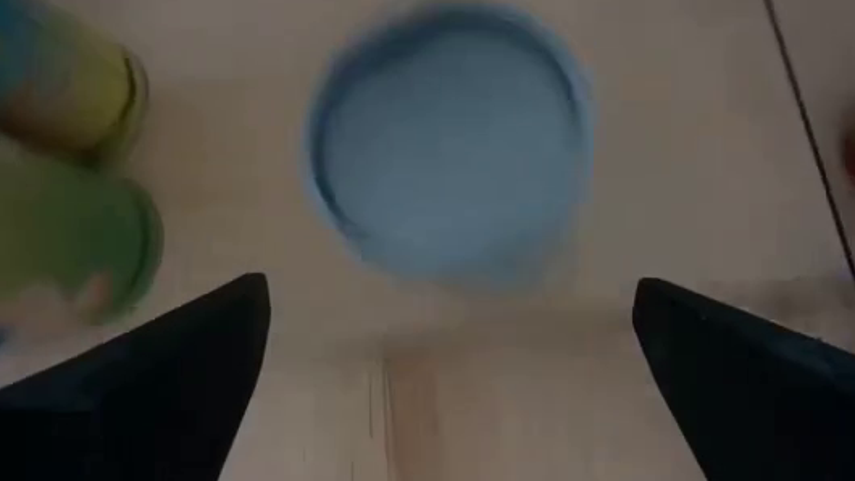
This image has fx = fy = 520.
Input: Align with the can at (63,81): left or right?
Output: left
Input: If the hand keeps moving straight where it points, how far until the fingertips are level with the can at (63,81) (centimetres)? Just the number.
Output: 11.0
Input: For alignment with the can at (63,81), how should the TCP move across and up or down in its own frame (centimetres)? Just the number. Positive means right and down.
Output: [-14.8, -3.5]
